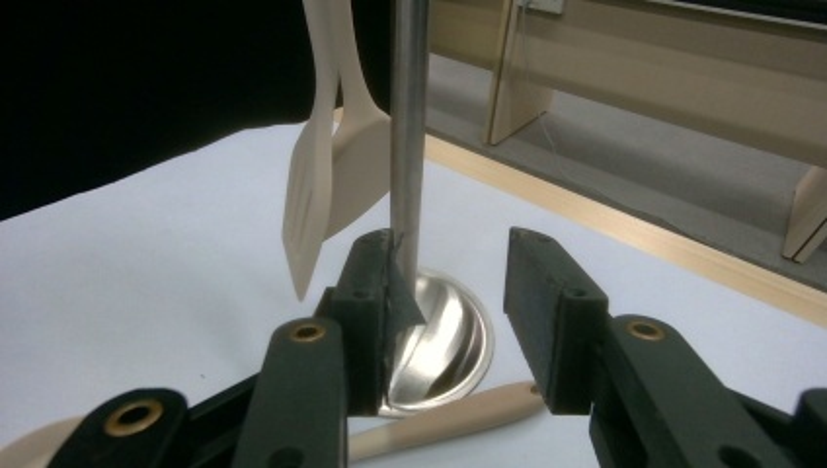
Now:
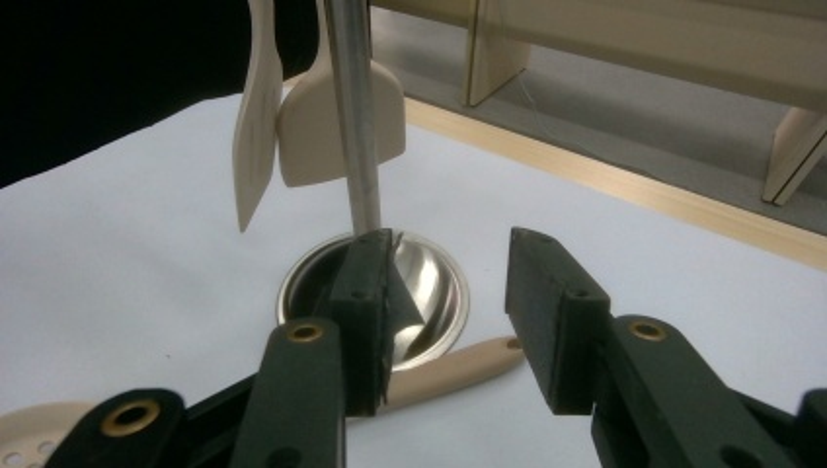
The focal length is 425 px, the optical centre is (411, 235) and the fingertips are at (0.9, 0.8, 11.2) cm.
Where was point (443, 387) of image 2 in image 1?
[465, 427]
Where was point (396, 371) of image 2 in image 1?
[417, 409]
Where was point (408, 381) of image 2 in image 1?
[430, 419]
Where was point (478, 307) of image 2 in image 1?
[502, 349]
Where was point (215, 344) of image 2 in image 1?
[244, 370]
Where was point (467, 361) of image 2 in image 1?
[489, 403]
